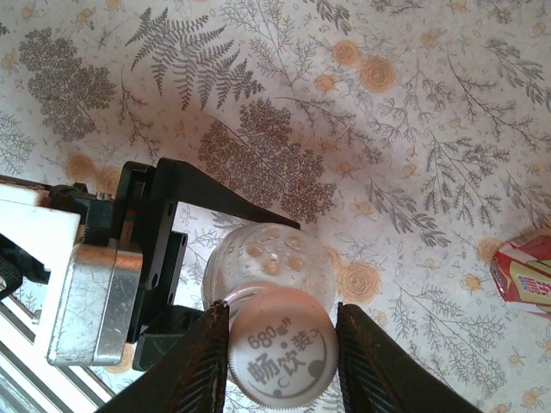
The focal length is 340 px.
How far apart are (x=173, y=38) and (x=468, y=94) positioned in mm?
320

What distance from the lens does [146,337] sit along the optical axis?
17.2cm

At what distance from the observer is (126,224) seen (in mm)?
176

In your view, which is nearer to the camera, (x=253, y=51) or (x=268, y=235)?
(x=268, y=235)

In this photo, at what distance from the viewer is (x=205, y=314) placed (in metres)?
0.08

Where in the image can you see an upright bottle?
(267, 259)

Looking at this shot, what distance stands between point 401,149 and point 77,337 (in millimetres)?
328

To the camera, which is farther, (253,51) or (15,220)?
(253,51)

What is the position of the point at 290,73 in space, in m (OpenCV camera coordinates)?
(0.015, -0.145, 0.355)

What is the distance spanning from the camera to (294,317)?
90mm

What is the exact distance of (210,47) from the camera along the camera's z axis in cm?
35.8

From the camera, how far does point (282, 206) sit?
0.35m

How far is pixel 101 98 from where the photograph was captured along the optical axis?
0.36 metres

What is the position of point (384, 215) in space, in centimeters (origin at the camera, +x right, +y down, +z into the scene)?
(11.2, 0.6, 34.9)

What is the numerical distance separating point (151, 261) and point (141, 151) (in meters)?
0.22

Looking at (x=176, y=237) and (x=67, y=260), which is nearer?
(x=67, y=260)

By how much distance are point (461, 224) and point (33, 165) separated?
461 millimetres

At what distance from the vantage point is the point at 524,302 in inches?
11.96
